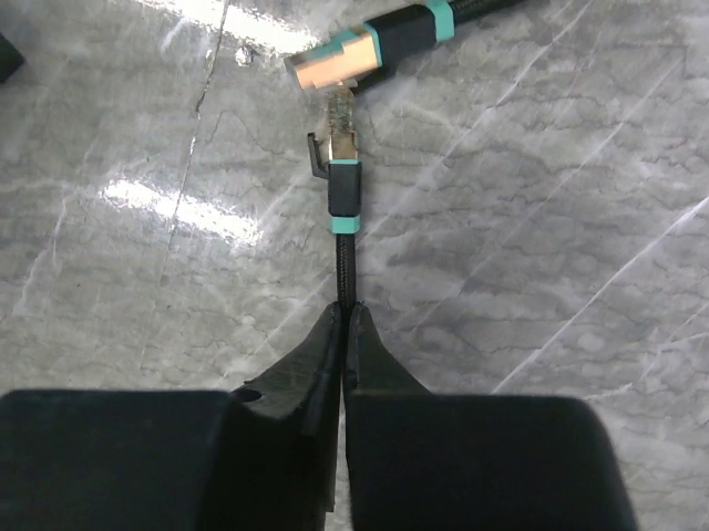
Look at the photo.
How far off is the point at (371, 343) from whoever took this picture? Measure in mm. 107 mm.
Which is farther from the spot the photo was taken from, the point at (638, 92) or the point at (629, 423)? The point at (629, 423).
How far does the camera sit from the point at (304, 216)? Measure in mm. 141 mm.
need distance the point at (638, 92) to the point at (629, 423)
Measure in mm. 123 mm.
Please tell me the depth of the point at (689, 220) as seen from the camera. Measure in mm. 146 mm.
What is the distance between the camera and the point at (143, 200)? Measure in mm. 138 mm.
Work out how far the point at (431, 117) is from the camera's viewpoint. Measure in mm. 133 mm.
